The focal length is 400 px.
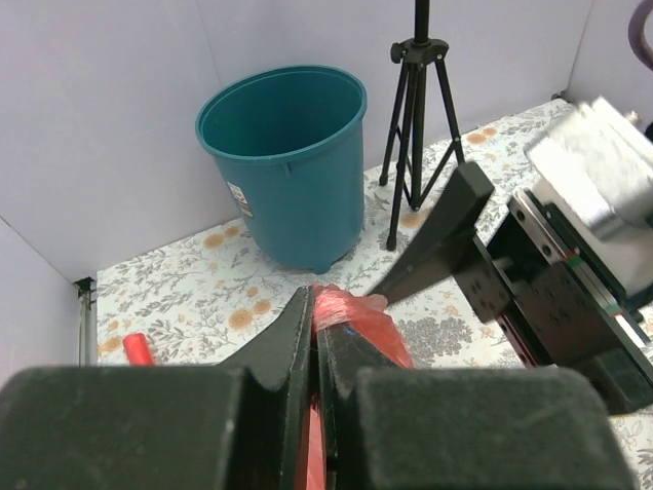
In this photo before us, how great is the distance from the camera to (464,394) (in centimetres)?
3.2

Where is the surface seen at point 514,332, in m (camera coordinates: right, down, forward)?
(0.108, 0.050, 0.230)

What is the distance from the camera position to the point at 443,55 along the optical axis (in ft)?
1.80

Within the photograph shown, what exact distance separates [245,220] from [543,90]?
785mm

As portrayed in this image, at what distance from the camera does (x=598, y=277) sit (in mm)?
167

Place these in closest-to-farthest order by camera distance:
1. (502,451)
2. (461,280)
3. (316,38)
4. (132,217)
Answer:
(502,451)
(461,280)
(316,38)
(132,217)

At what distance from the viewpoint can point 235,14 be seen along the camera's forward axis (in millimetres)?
602

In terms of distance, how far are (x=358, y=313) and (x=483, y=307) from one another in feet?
0.52

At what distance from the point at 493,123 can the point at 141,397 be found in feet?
3.35

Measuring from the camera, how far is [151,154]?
0.68 metres

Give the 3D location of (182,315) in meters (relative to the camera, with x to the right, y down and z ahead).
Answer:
(-0.249, 0.123, 0.689)

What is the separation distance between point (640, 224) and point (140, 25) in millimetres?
643

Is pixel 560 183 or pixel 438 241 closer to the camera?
pixel 560 183

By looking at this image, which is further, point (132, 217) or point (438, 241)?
point (132, 217)

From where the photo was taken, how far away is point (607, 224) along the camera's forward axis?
5.00 inches

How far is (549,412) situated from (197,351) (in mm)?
664

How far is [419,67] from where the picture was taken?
0.54m

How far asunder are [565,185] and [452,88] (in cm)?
80.1

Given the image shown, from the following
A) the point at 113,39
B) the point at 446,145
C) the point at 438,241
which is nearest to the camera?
the point at 438,241

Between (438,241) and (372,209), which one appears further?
(372,209)

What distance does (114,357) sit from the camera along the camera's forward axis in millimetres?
651

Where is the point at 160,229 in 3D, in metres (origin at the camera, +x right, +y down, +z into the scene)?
(-0.327, -0.030, 0.786)

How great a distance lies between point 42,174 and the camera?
63.3cm
